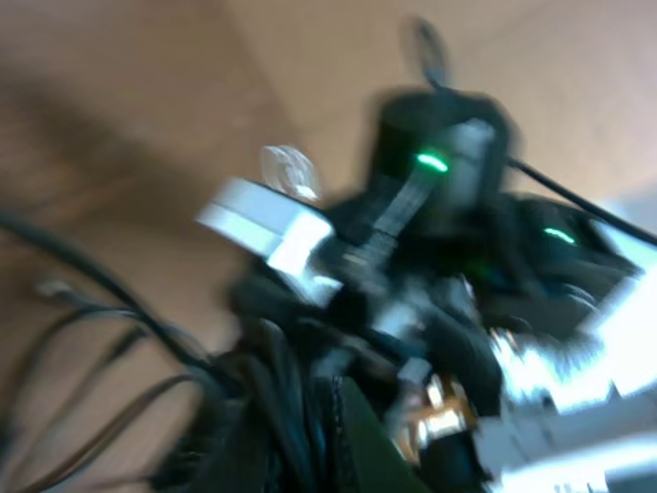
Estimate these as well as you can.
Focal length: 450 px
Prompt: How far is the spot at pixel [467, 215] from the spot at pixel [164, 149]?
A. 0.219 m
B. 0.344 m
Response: B.

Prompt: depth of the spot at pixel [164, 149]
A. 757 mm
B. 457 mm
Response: B.

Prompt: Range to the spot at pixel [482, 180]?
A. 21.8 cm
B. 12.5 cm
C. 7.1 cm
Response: A.

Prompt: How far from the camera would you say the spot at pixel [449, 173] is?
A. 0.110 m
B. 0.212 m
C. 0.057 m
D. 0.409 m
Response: B.

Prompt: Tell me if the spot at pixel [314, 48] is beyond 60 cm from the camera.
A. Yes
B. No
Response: A.

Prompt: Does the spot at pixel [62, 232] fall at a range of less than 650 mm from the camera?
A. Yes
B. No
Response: A.

